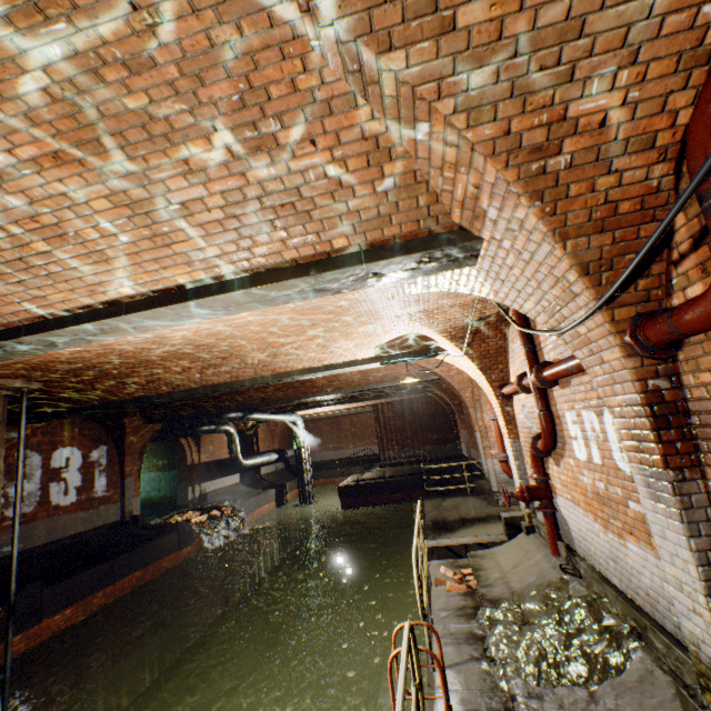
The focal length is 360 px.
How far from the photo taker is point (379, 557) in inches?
752

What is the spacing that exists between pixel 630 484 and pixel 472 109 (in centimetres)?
360

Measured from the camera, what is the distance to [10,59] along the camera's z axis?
1.70m

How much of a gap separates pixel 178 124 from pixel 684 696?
5.27 meters

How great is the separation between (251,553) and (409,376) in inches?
642

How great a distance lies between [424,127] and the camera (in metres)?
2.18

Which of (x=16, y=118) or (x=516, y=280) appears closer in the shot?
(x=16, y=118)

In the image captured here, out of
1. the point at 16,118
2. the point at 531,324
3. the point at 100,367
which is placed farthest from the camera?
the point at 100,367

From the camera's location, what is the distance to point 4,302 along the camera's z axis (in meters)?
3.51

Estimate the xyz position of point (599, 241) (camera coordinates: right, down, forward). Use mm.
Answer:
(1700, -794, 2479)

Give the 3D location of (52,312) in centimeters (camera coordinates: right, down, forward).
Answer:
(-317, -45, 372)

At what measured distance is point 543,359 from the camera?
517 centimetres

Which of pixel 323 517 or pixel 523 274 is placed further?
pixel 323 517

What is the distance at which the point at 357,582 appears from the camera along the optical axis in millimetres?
18359

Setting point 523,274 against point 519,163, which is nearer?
point 519,163

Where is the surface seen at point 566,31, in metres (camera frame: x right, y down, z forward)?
(1.05, -1.62, 1.78)

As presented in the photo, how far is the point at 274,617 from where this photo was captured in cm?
1656

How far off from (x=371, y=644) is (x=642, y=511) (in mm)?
14467

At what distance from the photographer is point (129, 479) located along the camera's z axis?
575 inches

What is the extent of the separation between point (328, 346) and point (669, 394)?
5.67 m

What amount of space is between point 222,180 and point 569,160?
229 cm

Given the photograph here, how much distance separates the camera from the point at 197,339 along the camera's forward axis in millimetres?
6242

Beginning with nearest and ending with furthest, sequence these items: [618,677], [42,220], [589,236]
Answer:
[589,236]
[42,220]
[618,677]
